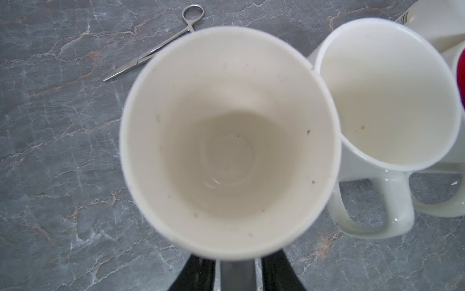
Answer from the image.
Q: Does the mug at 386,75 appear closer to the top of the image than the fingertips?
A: Yes.
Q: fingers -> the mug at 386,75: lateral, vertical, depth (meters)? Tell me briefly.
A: 0.097 metres right, 0.074 metres up and 0.049 metres forward in the gripper frame.
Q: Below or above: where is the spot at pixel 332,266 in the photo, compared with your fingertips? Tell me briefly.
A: In the photo, the spot at pixel 332,266 is below the fingertips.
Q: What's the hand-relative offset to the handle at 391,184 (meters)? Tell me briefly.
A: 0.083 metres right, 0.028 metres up and 0.005 metres forward in the hand's frame.
